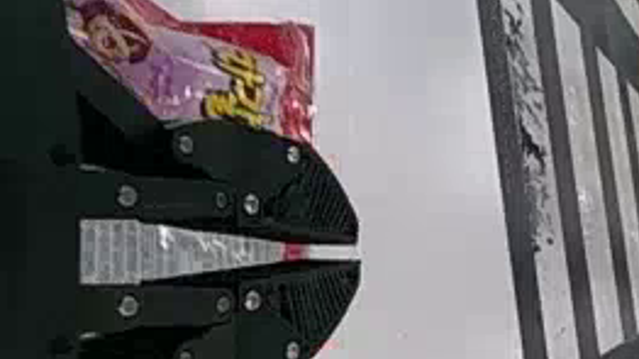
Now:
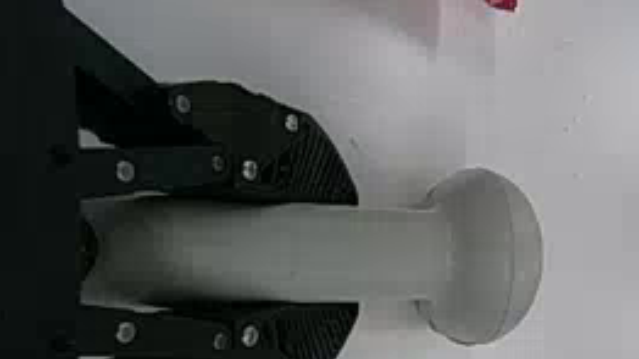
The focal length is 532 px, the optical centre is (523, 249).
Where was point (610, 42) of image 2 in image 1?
[421, 267]
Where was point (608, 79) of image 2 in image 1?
[421, 303]
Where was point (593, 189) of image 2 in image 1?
out of view
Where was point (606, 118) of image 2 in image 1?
[421, 341]
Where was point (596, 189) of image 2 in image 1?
out of view
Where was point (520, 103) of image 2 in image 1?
out of view
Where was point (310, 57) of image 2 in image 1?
out of view
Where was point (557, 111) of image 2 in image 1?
out of view
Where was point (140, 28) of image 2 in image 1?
out of view
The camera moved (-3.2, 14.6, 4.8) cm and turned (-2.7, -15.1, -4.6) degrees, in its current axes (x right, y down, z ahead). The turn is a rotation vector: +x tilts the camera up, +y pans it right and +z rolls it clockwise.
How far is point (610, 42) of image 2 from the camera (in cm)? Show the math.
Match in image 1: (421, 267)
Lens distortion: small
Without the rotation = (421, 267) rotated by (2.7, 15.1, 4.6) degrees = (562, 239)
Disparity in y = 239 - 42 = 197 px
Pixels from centre = 239 - 249 = -10 px
Depth = (focal length * move down - pixels from centre * move ahead) / disparity = (532 * 14.6 - (-10) * 4.8) / 197 = (7767.2 - (-48)) / 197 = 7815.2 / 197 = 39.7 cm
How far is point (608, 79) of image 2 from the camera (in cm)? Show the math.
Match in image 1: (421, 303)
Lens distortion: small
Without the rotation = (421, 303) rotated by (2.7, 15.1, 4.6) degrees = (560, 274)
Disparity in y = 274 - 79 = 195 px
Pixels from centre = 274 - 249 = 25 px
Depth = (focal length * move down - pixels from centre * move ahead) / disparity = (532 * 14.6 - 25 * 4.8) / 195 = (7767.2 - 120) / 195 = 7647.2 / 195 = 39.2 cm
